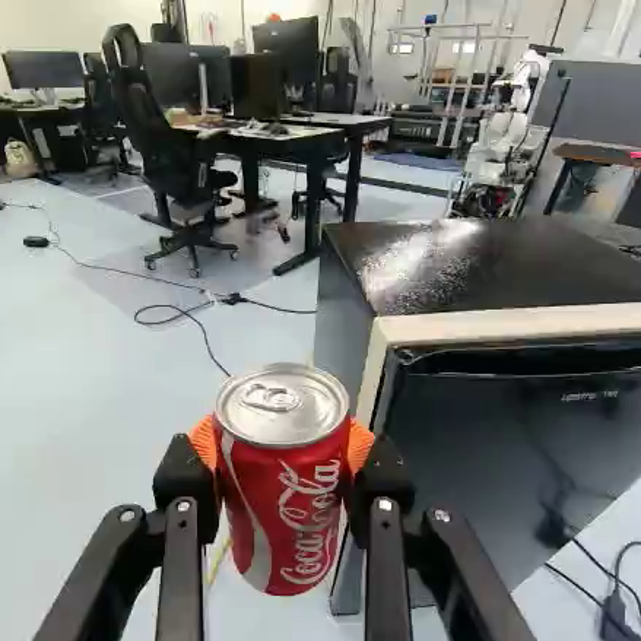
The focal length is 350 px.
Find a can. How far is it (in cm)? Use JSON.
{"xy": [279, 416], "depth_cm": 13.0}
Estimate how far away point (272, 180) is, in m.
4.23
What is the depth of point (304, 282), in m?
2.19
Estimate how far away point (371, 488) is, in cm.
13.2
